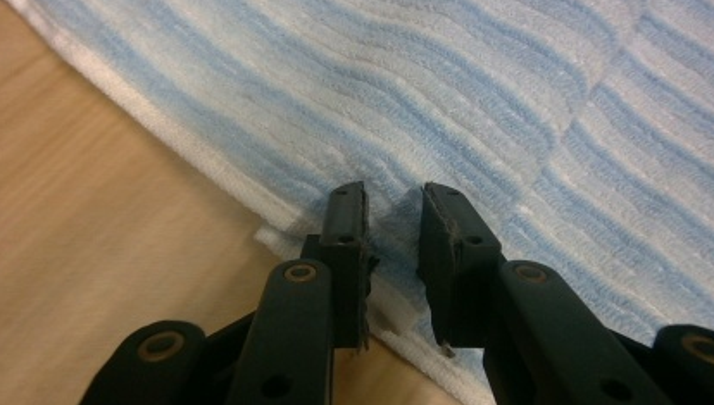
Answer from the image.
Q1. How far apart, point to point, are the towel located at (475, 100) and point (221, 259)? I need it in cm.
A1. 9.5 cm

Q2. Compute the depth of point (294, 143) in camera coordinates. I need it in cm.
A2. 11.2 cm

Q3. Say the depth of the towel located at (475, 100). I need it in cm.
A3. 11.9 cm

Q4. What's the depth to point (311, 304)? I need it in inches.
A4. 2.5 in

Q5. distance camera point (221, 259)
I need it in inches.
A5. 4.6 in

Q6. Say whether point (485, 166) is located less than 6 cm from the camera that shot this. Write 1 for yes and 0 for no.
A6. 0

